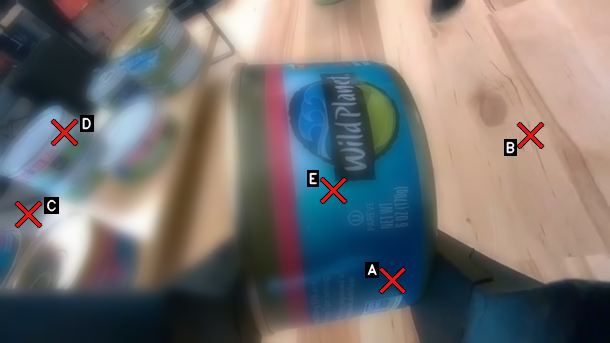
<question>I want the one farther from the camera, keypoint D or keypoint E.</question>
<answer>Keypoint D</answer>
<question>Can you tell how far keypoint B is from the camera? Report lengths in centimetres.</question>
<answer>19.7 centimetres</answer>
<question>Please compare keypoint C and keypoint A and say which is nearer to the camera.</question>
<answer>Keypoint A</answer>
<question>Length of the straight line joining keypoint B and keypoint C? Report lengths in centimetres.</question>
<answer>341.6 centimetres</answer>
